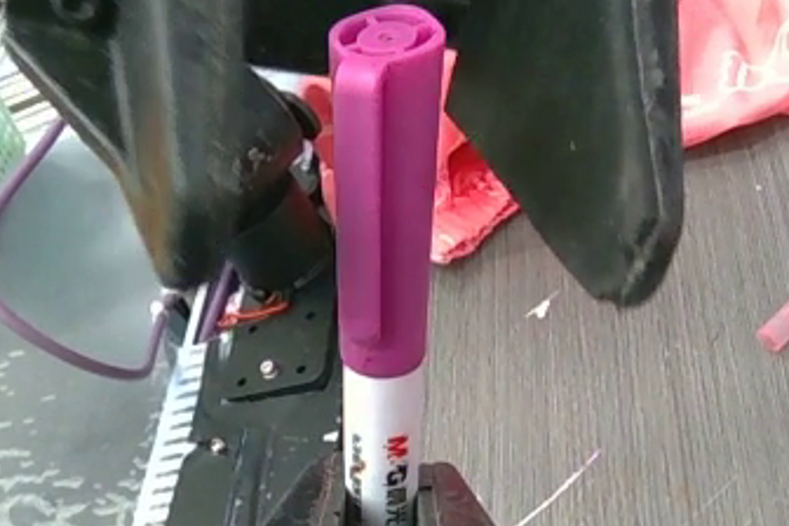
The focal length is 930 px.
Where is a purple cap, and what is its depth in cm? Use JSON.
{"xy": [386, 50], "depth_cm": 9.3}
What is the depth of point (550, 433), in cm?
44.2
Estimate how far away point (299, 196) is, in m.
0.549
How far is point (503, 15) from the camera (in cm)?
13.3
